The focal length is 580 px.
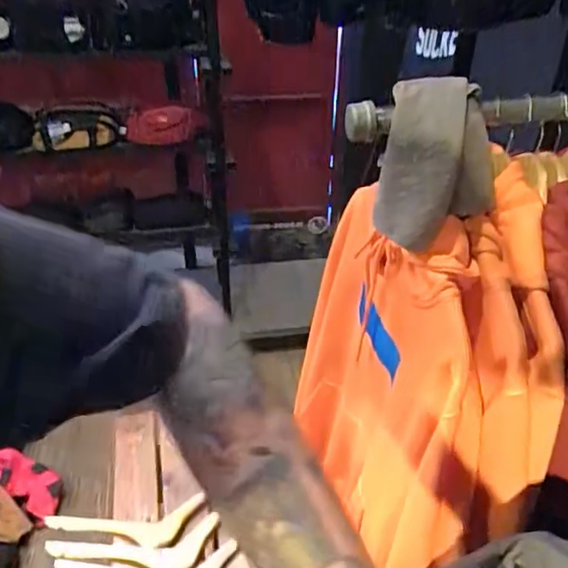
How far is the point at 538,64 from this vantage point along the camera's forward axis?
98.7cm

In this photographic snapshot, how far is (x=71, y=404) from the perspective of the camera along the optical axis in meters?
0.289

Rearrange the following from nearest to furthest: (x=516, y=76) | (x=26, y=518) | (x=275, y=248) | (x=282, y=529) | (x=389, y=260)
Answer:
1. (x=282, y=529)
2. (x=389, y=260)
3. (x=516, y=76)
4. (x=26, y=518)
5. (x=275, y=248)

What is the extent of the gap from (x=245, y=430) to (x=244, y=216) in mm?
2248

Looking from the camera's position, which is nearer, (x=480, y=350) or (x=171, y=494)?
(x=480, y=350)

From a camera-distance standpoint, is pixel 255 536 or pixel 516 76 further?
pixel 516 76

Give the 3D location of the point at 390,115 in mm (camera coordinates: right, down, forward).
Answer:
(115, -184, 625)

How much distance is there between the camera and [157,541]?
105.8 centimetres

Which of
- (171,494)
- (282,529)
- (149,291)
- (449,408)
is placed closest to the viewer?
(282,529)

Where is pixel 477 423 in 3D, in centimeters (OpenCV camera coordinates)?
(21.8, 15.7, 64.9)

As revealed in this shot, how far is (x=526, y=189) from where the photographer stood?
0.662 meters

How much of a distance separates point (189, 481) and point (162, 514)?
3.20 inches

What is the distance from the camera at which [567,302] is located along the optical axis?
2.100ft

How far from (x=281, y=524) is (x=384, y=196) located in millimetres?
473

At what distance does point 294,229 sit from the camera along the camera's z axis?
2476 millimetres

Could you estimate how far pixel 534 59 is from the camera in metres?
0.970

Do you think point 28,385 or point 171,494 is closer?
point 28,385

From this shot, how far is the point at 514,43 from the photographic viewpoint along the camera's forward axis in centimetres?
93.5

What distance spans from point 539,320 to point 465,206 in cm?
16.8

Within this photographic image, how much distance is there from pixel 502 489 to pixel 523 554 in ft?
0.748

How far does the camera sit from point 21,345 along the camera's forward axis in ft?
0.875

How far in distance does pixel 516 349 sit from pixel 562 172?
234mm

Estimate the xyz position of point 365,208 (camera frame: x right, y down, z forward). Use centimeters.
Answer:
(12.5, -11.6, 88.0)
